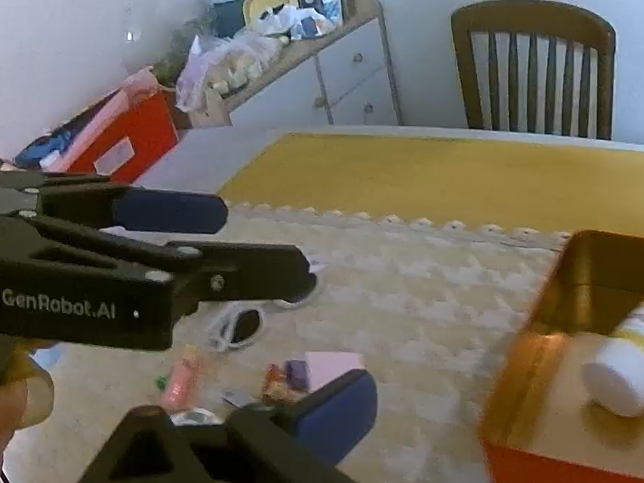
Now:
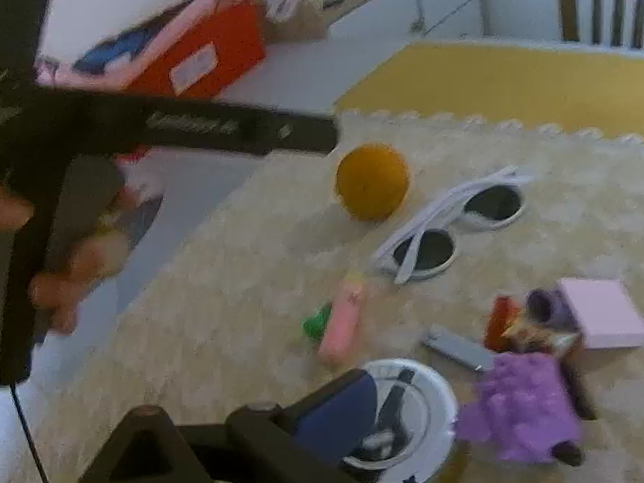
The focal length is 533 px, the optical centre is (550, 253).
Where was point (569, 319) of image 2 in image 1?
[304, 383]
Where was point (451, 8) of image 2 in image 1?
[355, 82]
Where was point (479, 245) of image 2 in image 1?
[279, 321]
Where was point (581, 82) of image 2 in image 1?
[404, 168]
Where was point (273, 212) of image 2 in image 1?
hidden
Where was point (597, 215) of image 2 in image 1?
[369, 296]
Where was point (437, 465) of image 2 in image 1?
hidden
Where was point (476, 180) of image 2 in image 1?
hidden
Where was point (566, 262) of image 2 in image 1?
[334, 336]
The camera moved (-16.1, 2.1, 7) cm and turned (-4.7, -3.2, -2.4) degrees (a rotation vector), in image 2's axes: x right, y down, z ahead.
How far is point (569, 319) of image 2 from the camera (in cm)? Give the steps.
Match in image 1: (304, 383)
Lens distortion: too large to triangulate
Estimated depth ≈ 27.1 cm
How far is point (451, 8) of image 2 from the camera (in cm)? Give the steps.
Match in image 1: (355, 82)
Lens distortion: too large to triangulate
Estimated depth ≈ 108.9 cm
